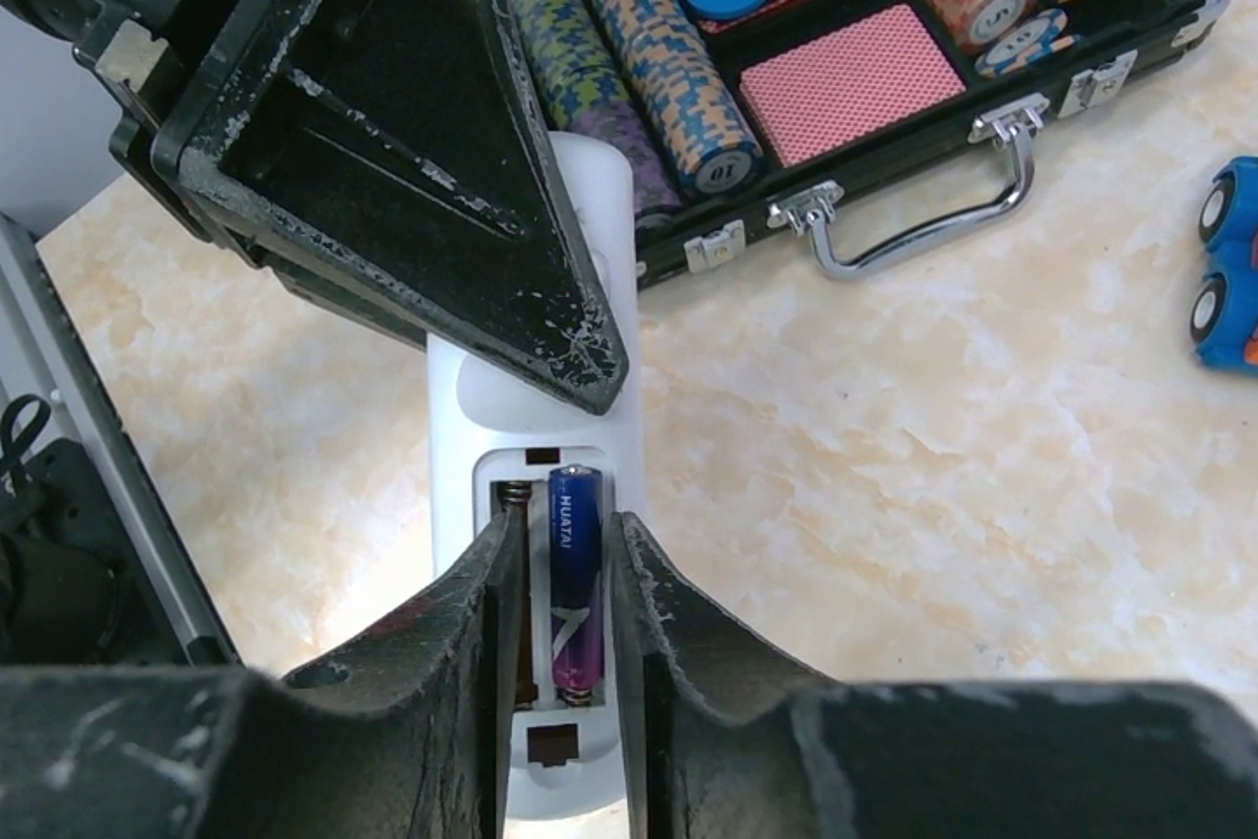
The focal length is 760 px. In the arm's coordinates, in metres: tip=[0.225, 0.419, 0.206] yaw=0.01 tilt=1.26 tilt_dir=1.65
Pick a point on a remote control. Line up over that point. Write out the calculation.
Remote control: pixel (460, 455)
Where the gripper would land: (565, 528)
Error right in the picture ~ -0.019 m
Error up in the picture ~ 0.013 m
Picture right, in the arm's axes = (cos(yaw), sin(yaw)) = (cos(0.01), sin(0.01)) = (1.000, 0.010)
Picture up, in the arm's axes = (-sin(yaw), cos(yaw)) = (-0.010, 1.000)
Move = error right * picture right + error up * picture up = -0.019 * (1.000, 0.010) + 0.013 * (-0.010, 1.000) = (-0.019, 0.013) m
Goal = tip + move = (0.225, 0.419) + (-0.019, 0.013) = (0.206, 0.432) m
Length of the move = sqrt((-0.019)**2 + 0.013**2) = 0.023 m
Lined up before the move (within 0.02 m)? 0.023 >= 0.02, so no
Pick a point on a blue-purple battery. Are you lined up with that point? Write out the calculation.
Blue-purple battery: pixel (575, 577)
Where the gripper would land: (565, 528)
Error right in the picture ~ 0.002 m
Error up in the picture ~ -0.010 m
Picture right, in the arm's axes = (cos(yaw), sin(yaw)) = (cos(0.01), sin(0.01)) = (1.000, 0.010)
Picture up, in the arm's axes = (-sin(yaw), cos(yaw)) = (-0.010, 1.000)
Move = error right * picture right + error up * picture up = 0.002 * (1.000, 0.010) + (-0.010) * (-0.010, 1.000) = (0.002, -0.010) m
Goal = tip + move = (0.225, 0.419) + (0.002, -0.010) = (0.227, 0.409) m
Length of the move = sqrt(0.002**2 + (-0.010)**2) = 0.010 m
Lined up (within 0.02 m)? 0.010 < 0.02, so yes
